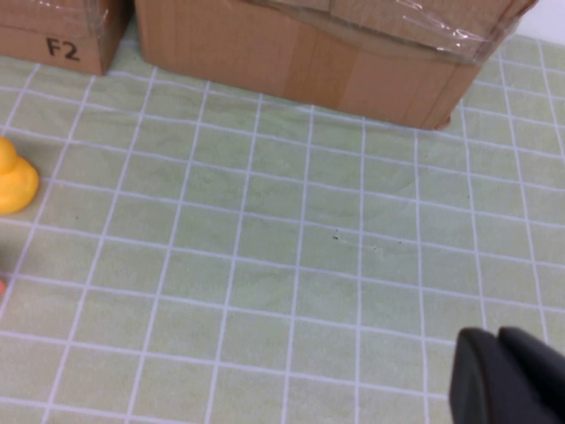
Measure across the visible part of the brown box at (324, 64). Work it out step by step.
Actual size ≈ 27.9 cm
Edge pixels: (154, 64), (479, 64)
Size in pixels = 479 - 154 = 325 px
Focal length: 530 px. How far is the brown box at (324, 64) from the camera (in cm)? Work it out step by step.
Distance from the camera = focal length · actual size / size in pixels = 530 · 27.9 / 325 = 45.5 cm
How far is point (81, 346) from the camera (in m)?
0.361
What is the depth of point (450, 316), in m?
0.416
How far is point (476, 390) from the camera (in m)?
0.100
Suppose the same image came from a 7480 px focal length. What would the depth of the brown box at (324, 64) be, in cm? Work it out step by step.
Distance from the camera = focal length · actual size / size in pixels = 7480 · 27.9 / 325 = 642.1 cm
